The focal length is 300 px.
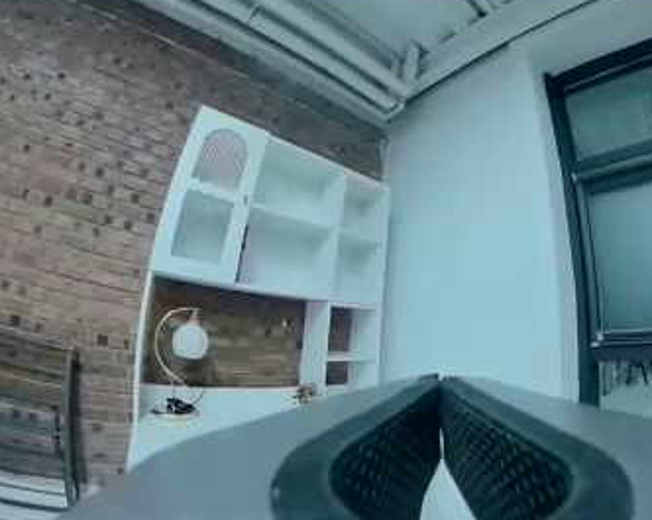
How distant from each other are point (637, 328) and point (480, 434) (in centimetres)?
146.0

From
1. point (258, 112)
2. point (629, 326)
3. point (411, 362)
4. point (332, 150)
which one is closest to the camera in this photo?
point (629, 326)

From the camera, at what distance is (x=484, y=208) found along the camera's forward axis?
1255mm

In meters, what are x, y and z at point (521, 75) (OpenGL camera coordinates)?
(0.984, 1.012, -1.162)

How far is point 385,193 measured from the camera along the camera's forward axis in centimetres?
167.1

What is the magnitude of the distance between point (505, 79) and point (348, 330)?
1.754 m

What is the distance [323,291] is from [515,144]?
1.178 metres

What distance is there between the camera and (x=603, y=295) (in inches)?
37.78

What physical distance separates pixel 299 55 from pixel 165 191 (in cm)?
106.6

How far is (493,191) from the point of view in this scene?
4.008ft

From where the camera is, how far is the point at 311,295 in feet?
4.570

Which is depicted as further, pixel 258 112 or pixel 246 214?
pixel 258 112

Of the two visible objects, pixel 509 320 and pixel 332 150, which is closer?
pixel 509 320

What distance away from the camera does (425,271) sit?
1.521m

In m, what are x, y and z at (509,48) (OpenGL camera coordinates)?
(1.001, 1.288, -1.258)

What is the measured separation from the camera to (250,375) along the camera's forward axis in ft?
4.984

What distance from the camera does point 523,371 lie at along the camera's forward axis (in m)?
0.947

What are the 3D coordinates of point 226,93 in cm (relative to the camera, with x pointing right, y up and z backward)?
(-61.5, 91.2, -160.9)

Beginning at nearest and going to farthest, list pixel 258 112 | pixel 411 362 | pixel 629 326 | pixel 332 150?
pixel 629 326, pixel 411 362, pixel 258 112, pixel 332 150

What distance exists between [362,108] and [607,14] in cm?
169.6

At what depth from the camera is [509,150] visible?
1.172 m

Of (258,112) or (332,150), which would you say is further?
(332,150)

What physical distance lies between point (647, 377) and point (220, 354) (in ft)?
6.833
